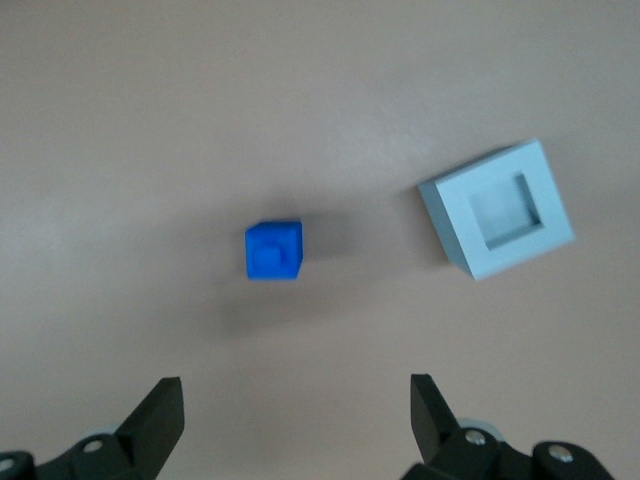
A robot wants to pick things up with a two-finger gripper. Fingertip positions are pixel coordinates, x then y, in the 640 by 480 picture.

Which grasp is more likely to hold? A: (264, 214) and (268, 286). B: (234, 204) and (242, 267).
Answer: A

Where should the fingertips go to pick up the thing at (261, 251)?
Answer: [[241, 251], [310, 250]]

